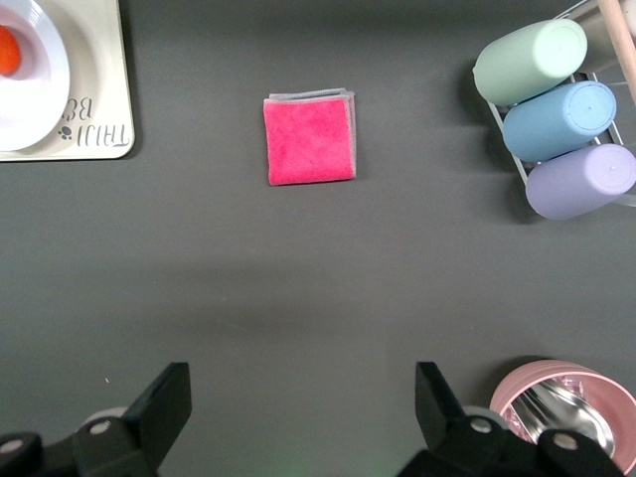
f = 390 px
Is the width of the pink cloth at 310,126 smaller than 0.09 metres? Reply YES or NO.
NO

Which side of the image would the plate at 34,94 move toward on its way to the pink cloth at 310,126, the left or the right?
right

